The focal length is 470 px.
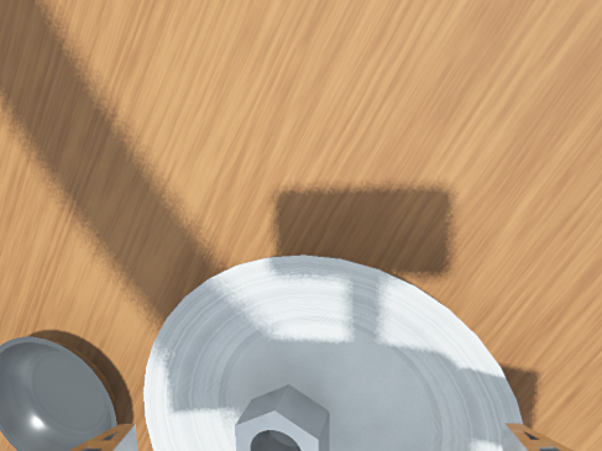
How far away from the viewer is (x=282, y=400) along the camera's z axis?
0.209m

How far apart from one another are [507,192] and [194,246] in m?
0.138

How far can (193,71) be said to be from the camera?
0.200 meters

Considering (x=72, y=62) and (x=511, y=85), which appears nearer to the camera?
(x=511, y=85)

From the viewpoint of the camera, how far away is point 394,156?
0.185 m

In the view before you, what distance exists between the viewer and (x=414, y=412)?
0.674 ft

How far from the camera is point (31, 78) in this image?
0.734 ft

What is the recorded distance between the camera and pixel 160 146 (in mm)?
213

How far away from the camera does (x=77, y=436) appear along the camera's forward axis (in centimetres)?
26.6

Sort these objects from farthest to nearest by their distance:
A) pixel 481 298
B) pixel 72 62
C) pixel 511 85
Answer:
pixel 72 62, pixel 481 298, pixel 511 85

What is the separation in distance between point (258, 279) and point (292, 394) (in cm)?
6.0

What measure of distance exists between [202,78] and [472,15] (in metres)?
0.109

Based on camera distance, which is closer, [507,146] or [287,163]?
[507,146]

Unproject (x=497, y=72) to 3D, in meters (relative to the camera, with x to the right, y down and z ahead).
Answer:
(0.071, -0.055, 0.167)

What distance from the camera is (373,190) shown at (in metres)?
0.191

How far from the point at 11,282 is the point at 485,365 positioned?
0.241m

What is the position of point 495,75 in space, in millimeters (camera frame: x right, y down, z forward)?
(70, -54, 168)
